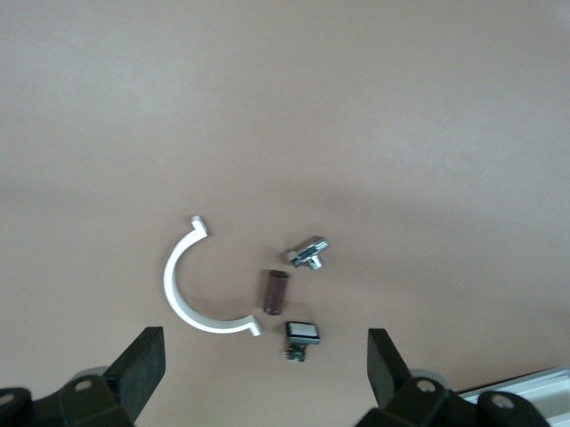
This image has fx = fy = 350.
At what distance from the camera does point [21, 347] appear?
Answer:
49.4 centimetres.
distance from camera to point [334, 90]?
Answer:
46.9 centimetres.
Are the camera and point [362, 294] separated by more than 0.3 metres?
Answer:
Yep.
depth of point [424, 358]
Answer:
59.3 centimetres.
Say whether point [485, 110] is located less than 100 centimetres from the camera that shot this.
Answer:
Yep.
